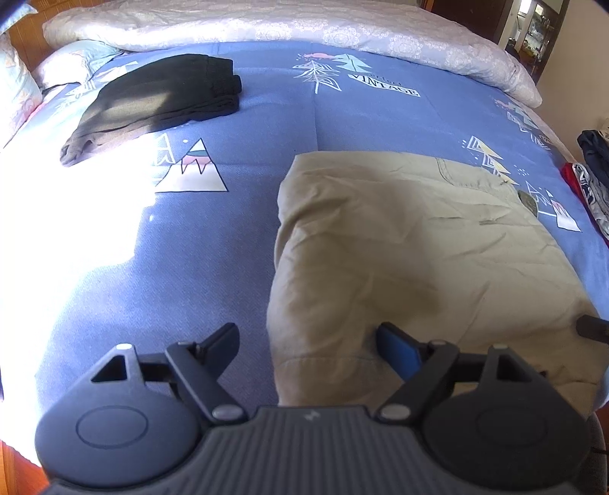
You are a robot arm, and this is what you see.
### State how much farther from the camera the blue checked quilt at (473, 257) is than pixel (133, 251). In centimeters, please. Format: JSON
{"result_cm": null}

### For this image, determine the depth of pixel (234, 255). In centimeters, please. Format: JSON
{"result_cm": 24.5}

### Depth estimate for pixel (415, 139), please. In centimeters, please. Format: JSON
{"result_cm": 40.3}

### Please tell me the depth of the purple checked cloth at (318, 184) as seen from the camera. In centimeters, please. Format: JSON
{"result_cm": null}

### Please estimate how far the blue bedspread at (190, 286) lies from pixel (161, 427). In centimeters, please. Format: JSON
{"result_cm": 18.8}

### Give a pixel on a folded black garment, and its distance along the optical axis in centimeters. Format: JSON
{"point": [160, 99], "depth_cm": 33.8}

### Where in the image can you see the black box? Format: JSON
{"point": null}

### Give the pixel coordinates of a pale quilt. Format: JSON
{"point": [304, 23]}

